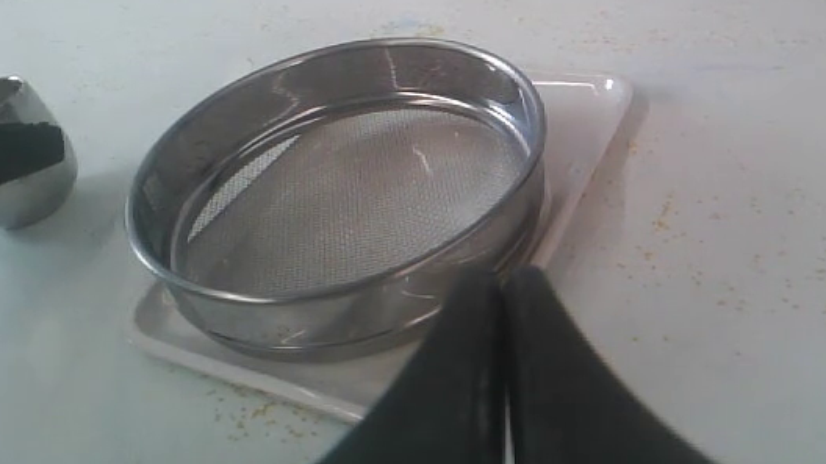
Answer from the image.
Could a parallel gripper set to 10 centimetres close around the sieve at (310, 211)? no
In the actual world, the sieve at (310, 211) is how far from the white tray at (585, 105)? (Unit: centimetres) 17
